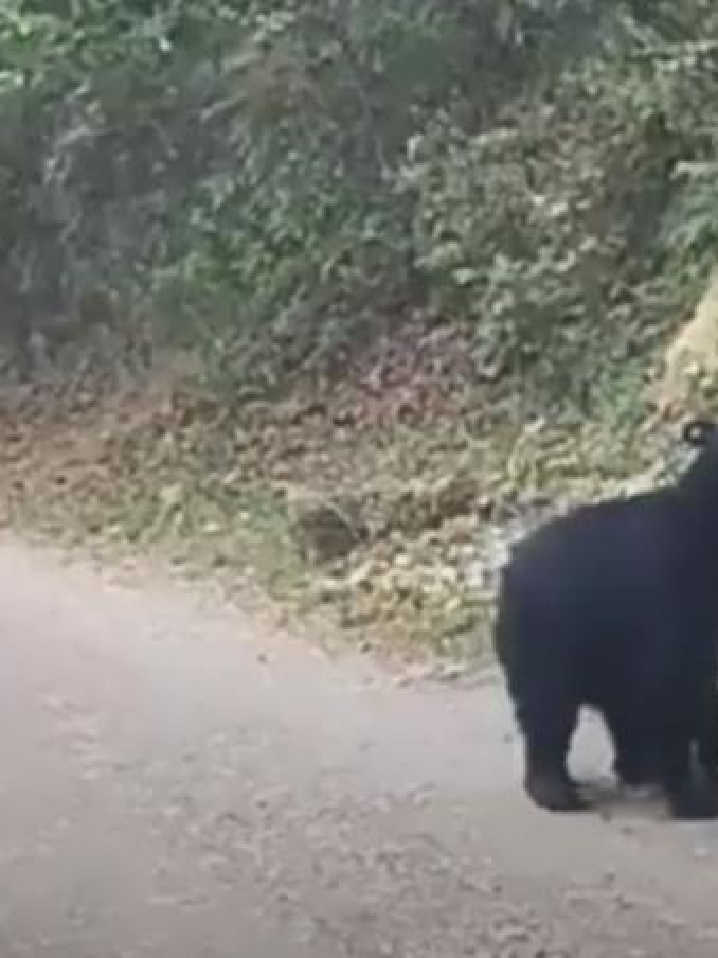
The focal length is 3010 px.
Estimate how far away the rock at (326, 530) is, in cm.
1216.4
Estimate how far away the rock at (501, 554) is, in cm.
1155.5
